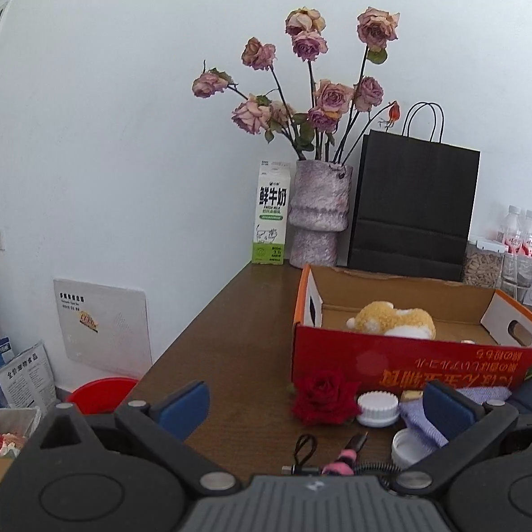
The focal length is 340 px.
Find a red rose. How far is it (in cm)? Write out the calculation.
Position in the image: (325, 397)
Opposite edges: (295, 398), (355, 397)
Size in pixels = √((355 − 295)² + (398 − 397)²) = 60 px
Real size ≈ 5.1 cm
Depth = focal length × real size ÷ size in pixels = 340 × 5.1 ÷ 60 = 28.9 cm
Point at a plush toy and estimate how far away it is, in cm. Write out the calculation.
Position in the image: (378, 317)
Opposite edges: (356, 315), (433, 323)
Size in pixels = √((433 − 356)² + (323 − 315)²) = 77 px
Real size ≈ 9.8 cm
Depth = focal length × real size ÷ size in pixels = 340 × 9.8 ÷ 77 = 43.3 cm
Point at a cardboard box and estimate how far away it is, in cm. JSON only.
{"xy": [398, 365], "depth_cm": 30.9}
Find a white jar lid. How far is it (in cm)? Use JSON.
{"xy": [380, 406], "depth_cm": 27.9}
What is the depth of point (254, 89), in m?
0.705
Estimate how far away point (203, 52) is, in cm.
67.0
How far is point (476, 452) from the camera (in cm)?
6.8
